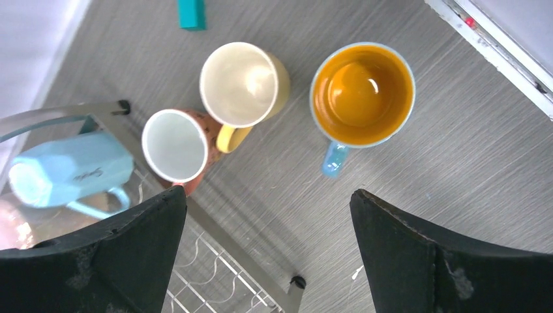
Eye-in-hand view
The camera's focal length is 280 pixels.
width of the blue cup in scene - 9 centimeters.
